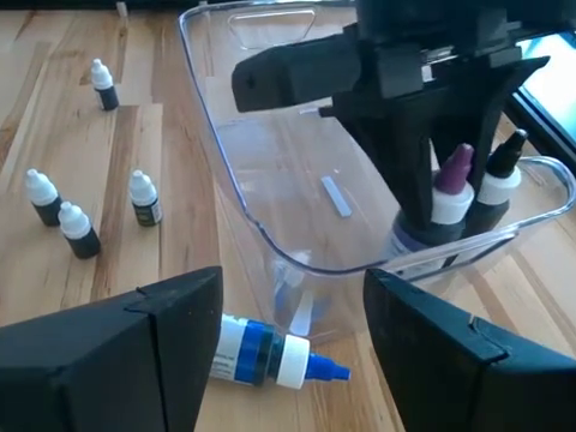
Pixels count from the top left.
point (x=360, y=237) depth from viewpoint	0.309 m
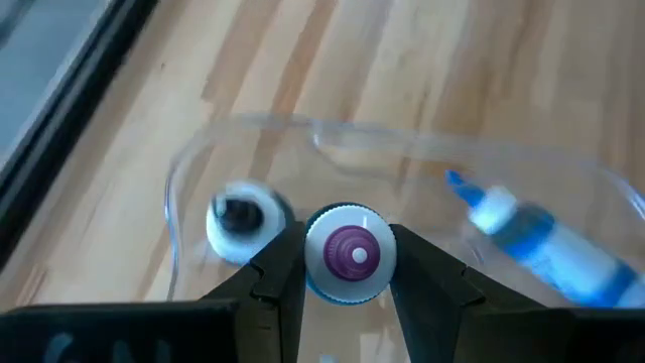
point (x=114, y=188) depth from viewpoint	0.224 m
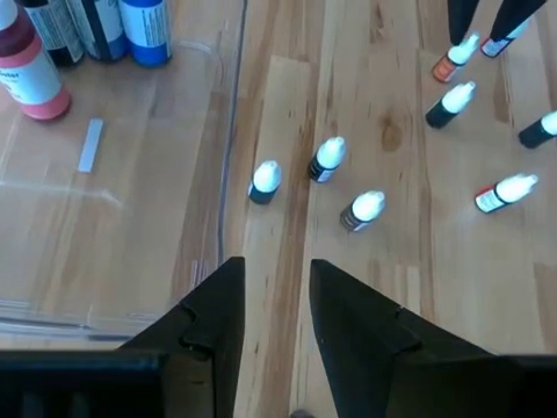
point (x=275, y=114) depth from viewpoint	0.310 m
